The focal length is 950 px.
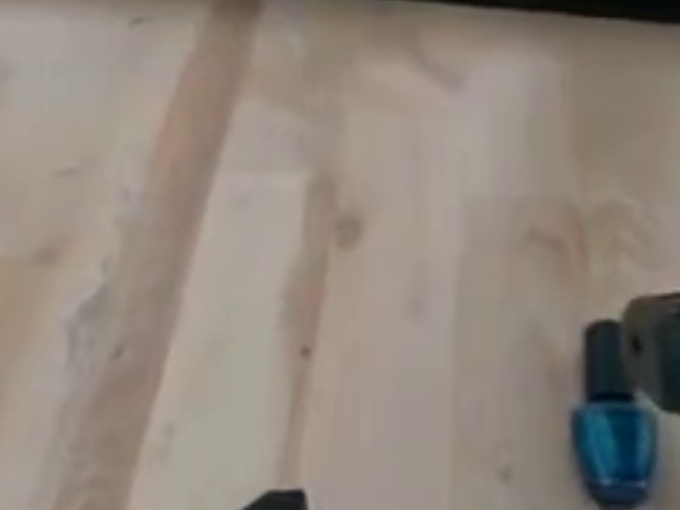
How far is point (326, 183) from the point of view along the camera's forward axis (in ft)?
1.217

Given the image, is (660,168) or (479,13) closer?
(660,168)

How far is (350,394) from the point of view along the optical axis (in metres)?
0.301

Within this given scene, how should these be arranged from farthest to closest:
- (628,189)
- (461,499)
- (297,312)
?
(628,189), (297,312), (461,499)

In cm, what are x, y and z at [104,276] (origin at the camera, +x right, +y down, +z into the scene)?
(-8.1, 0.8, 33.6)

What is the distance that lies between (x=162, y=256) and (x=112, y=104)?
91 millimetres

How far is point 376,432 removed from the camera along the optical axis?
29.1 centimetres

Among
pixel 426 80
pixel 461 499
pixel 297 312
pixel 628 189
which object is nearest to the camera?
pixel 461 499

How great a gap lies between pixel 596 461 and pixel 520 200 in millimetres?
125

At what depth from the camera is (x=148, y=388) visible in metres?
0.303

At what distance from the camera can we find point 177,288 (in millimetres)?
332

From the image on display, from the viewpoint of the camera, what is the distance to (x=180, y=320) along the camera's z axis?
32.2 centimetres

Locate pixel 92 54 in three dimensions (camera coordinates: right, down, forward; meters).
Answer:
(-0.106, -0.085, 0.427)

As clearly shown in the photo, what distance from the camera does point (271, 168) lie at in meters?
0.376

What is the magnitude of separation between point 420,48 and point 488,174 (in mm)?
87

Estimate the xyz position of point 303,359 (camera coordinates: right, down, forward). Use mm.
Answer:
(-12, 35, 311)

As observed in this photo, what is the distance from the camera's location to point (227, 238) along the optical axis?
1.146ft

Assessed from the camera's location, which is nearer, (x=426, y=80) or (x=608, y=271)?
(x=608, y=271)

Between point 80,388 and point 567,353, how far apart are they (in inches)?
6.26

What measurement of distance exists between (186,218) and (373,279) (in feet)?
0.245

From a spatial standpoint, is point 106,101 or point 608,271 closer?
point 608,271

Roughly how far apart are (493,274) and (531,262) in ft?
0.051

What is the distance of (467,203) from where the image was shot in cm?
36.3
